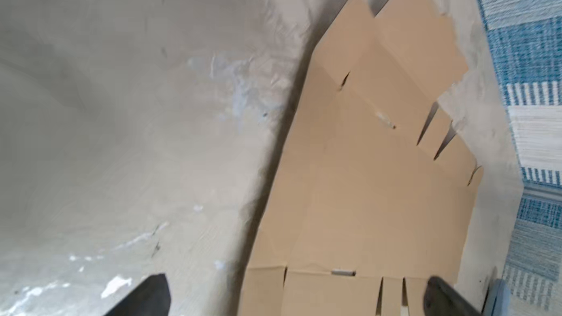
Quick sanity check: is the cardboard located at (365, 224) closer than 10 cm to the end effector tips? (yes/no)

No

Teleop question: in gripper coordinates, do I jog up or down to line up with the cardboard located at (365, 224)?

Down

